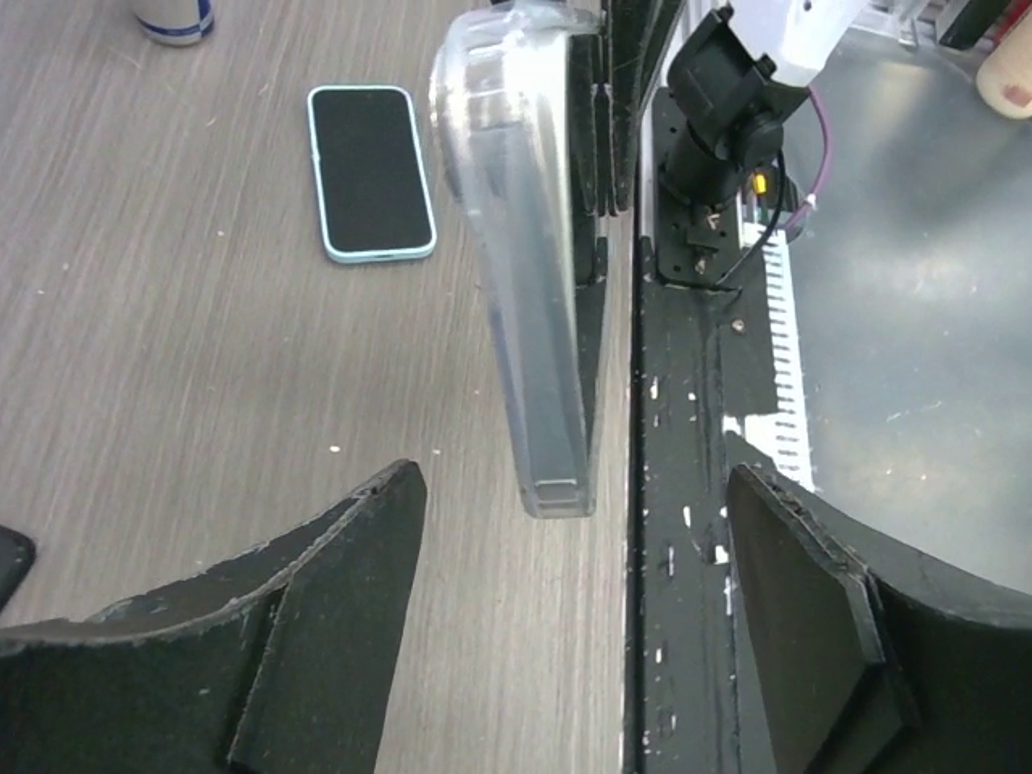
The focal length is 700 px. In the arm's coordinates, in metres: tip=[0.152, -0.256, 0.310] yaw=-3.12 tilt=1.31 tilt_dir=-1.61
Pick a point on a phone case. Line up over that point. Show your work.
Phone case: pixel (370, 257)
Where the gripper would land: (479, 623)
Offset right in the picture ≈ -0.093 m
Offset up in the picture ≈ 0.239 m
Picture right, in the arm's axes = (cos(yaw), sin(yaw)) = (cos(-3.12), sin(-3.12)) = (-1.000, -0.022)
Picture up, in the arm's axes = (-sin(yaw), cos(yaw)) = (0.022, -1.000)
Move = offset right · picture right + offset up · picture up = -0.093 · (-1.000, -0.022) + 0.239 · (0.022, -1.000) = (0.098, -0.237) m
Target = tip + move = (0.152, -0.256) + (0.098, -0.237) = (0.250, -0.493) m
Distance to move = √(0.098² + (-0.237)²) = 0.256 m
Lined up before the move (within 0.02 m)? 0.256 ≥ 0.02, so no
